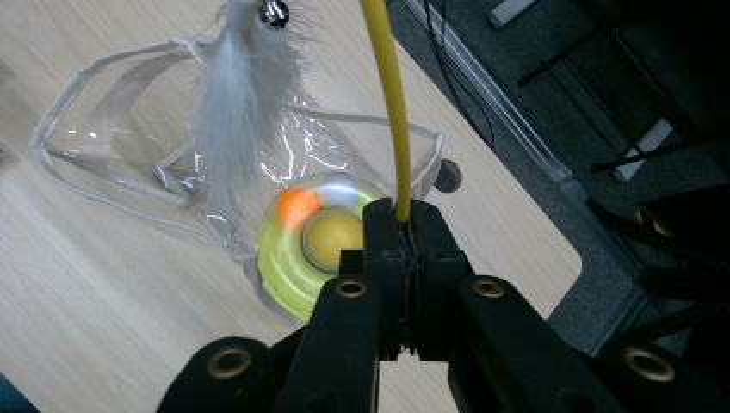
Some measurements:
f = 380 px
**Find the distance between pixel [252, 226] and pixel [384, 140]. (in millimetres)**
About 208 millimetres

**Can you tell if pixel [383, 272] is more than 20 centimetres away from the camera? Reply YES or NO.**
NO

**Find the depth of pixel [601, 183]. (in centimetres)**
About 139.0 centimetres

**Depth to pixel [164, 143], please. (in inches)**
About 17.3 inches

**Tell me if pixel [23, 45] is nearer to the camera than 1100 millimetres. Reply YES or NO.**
YES

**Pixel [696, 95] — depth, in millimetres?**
About 1091 millimetres

